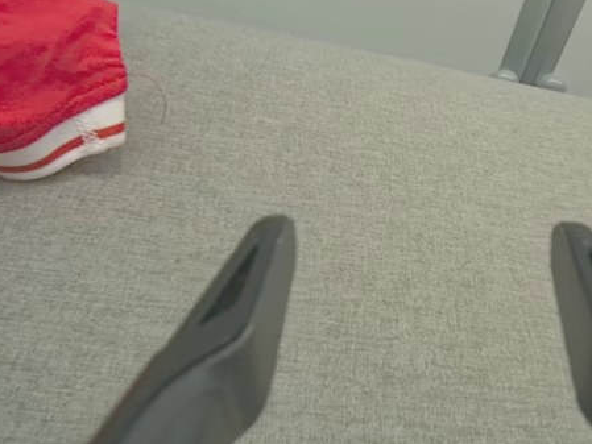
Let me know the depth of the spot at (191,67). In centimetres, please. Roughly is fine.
32 cm.
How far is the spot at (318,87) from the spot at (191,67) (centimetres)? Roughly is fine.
6 cm
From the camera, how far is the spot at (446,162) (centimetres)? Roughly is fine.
Approximately 29 cm.
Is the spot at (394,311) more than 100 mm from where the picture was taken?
Yes
